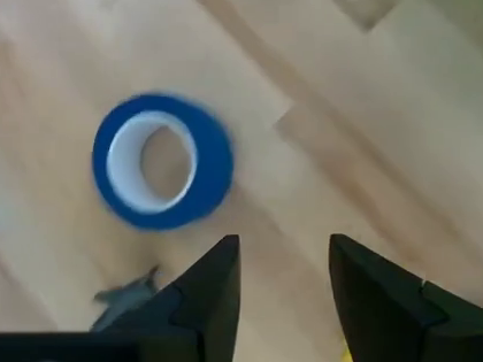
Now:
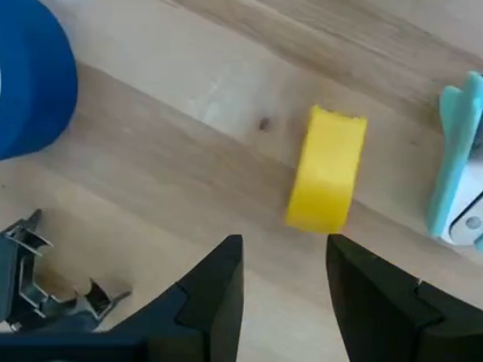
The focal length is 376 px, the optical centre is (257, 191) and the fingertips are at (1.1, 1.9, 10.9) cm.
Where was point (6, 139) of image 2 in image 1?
[177, 217]
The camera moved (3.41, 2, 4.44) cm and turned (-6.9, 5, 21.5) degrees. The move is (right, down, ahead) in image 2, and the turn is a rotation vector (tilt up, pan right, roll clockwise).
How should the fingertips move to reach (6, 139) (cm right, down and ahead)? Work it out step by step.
In image 1: (177, 217)
Lens distortion: small
Without the rotation = (177, 217) rotated by (6.9, -5, -21.5) degrees = (150, 207)
Shift in x = 150 - 6 = 144 px
Pixels from centre = 150 - 257 = -107 px
Depth = (focal length * move right - pixels from centre * move ahead) / shift = (376 * 3.41 - (-107) * 4.44) / 144 = (1282.16 - (-475.08)) / 144 = 1757.24 / 144 = 12.2 cm
Right of the camera: about -8.3 cm
Down from the camera: about -1.7 cm
Offset = (right, down, depth) - fingertips = (-8.3, -1.7, 12.2) - (1.1, 1.9, 10.9) = (-9.4, -3.6, 1.3) cm
Between the fingers? no
